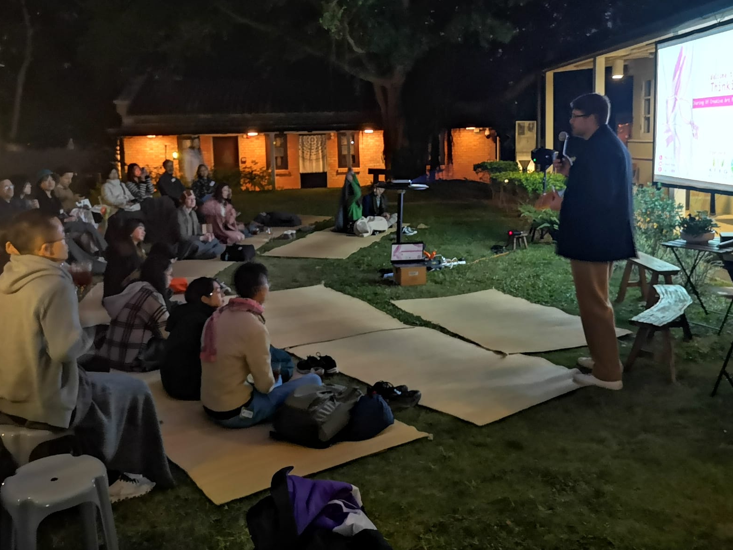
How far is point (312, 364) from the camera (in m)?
5.10
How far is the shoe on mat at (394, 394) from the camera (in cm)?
444.1
